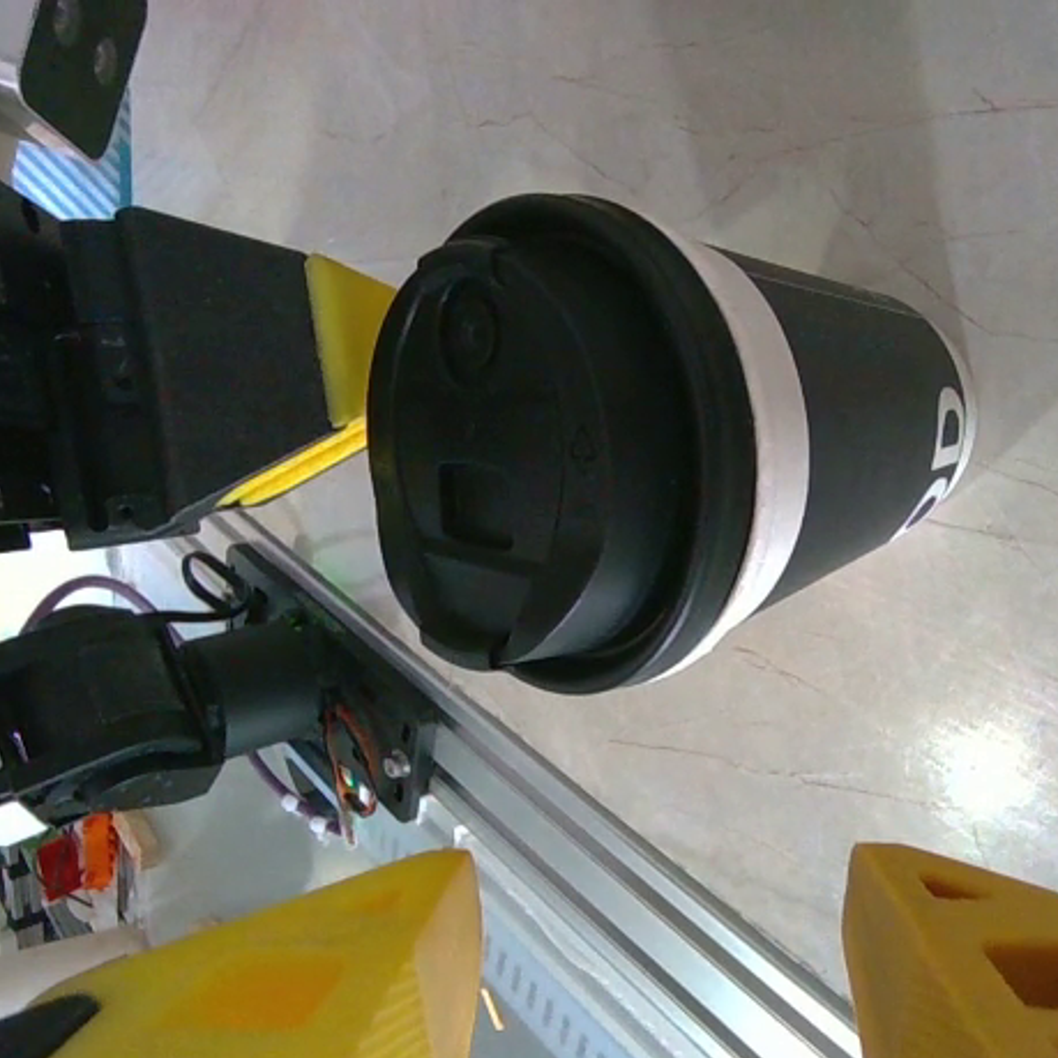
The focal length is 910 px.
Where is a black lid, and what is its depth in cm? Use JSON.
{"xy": [565, 448], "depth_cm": 13.6}
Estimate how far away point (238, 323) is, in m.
0.176
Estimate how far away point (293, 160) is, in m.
0.422
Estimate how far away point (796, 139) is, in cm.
24.6
